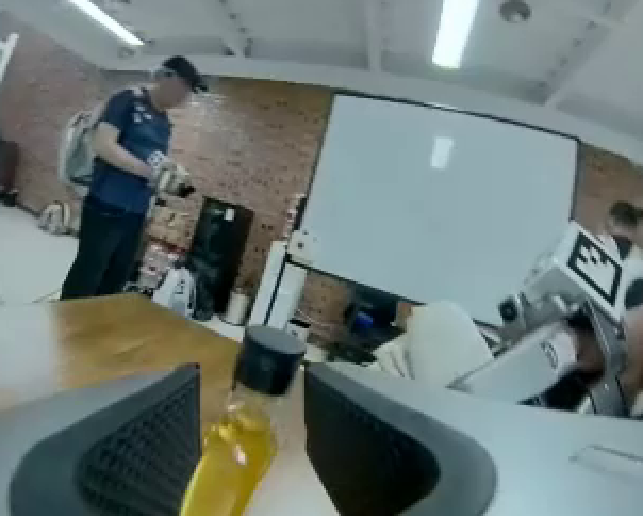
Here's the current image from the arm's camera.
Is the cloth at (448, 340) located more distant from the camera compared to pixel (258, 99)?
No
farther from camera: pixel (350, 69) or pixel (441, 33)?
That would be pixel (350, 69).
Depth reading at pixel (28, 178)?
That's 352 centimeters.
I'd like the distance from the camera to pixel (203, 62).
Maybe 323 centimeters.
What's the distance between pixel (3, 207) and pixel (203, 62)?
Approximately 346 centimeters.
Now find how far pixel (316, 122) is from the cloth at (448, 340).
It's about 319 centimeters.
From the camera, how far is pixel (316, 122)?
Somewhere near 307 centimeters.
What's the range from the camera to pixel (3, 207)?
About 306 centimeters from the camera.
